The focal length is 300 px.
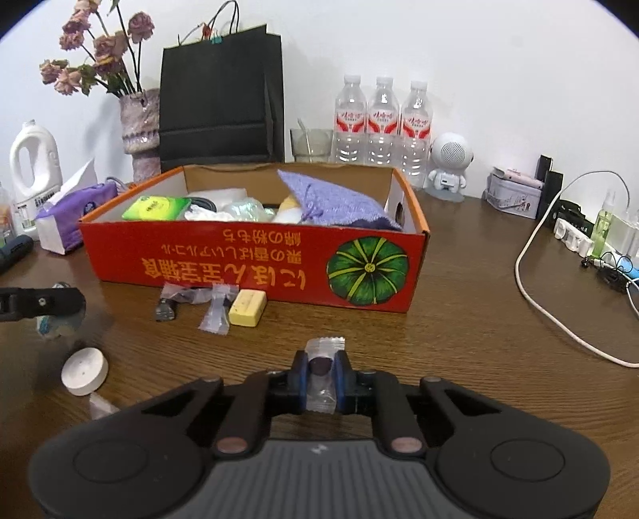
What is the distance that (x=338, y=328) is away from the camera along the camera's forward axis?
22.0 cm

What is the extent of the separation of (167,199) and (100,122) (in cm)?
75.0

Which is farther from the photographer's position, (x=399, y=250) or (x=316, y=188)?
(x=316, y=188)

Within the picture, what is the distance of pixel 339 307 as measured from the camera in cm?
24.0

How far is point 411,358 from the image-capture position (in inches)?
7.71

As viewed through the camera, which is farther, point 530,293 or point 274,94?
point 274,94

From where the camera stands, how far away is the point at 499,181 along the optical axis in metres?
0.49

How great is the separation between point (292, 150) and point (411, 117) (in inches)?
9.75

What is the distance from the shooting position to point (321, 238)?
20.3cm

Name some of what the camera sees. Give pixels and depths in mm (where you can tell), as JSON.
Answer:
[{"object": "green tissue pack", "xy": [158, 208], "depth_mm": 268}, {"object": "clear sachet", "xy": [218, 313]}, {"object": "small clear-wrapped dark candy", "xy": [322, 365]}, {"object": "yellow eraser", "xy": [248, 308], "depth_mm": 218}, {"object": "power strip", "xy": [571, 236], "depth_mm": 372}, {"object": "red box", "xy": [256, 264], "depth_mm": 223}]

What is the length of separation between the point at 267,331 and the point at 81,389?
149 millimetres

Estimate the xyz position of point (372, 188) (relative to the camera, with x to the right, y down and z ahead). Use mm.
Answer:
(71, -139, 396)

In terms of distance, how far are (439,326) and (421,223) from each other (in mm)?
83

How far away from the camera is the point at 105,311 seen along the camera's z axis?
0.733ft

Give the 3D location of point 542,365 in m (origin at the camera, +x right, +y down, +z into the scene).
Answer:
(0.176, 0.062, 0.182)

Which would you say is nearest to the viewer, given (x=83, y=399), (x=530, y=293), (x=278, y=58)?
(x=83, y=399)

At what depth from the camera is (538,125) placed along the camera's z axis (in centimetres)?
44.1

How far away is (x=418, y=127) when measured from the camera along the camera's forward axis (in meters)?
0.48
